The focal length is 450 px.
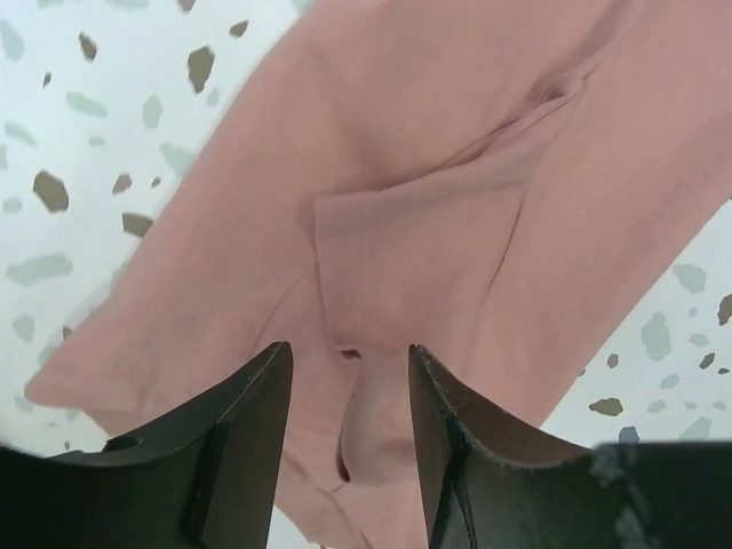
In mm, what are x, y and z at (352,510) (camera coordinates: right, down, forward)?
(-12, 130, 249)

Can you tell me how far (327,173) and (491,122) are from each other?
0.08 metres

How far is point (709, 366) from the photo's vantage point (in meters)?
0.24

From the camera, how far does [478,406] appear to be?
0.09m

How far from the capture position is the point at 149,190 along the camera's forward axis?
0.21 meters

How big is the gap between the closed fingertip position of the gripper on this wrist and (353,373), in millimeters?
84

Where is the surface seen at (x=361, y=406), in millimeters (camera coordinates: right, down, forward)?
(-6, 64, 222)

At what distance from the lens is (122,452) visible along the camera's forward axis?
0.208 ft

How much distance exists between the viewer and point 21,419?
23.6 centimetres

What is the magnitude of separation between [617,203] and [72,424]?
304 mm

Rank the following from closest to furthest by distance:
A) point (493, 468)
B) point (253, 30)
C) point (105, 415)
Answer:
point (493, 468) < point (253, 30) < point (105, 415)

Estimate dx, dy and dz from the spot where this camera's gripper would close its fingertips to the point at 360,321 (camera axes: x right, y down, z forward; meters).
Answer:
(0.002, -0.003, 0.073)

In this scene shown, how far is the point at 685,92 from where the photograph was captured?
0.20 m

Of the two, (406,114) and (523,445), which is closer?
(523,445)

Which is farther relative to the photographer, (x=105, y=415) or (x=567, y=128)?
(x=105, y=415)

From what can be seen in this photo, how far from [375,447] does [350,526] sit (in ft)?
0.24

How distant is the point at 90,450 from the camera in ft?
0.80

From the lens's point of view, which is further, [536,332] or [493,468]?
[536,332]

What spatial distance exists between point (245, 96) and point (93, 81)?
0.239 ft

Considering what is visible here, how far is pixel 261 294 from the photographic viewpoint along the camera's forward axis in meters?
0.21

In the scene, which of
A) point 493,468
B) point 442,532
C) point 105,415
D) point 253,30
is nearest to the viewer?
point 493,468

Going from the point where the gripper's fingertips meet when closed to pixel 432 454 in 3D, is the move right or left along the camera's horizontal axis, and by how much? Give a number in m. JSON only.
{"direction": "right", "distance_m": 0.020}

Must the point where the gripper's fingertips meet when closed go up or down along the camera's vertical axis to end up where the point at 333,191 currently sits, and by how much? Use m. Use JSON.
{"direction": "up", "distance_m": 0.062}

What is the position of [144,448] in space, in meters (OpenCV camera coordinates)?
(-0.034, 0.026, 0.066)

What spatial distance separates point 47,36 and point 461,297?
217mm

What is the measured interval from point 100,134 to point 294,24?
3.97 inches

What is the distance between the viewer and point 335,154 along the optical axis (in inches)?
7.59
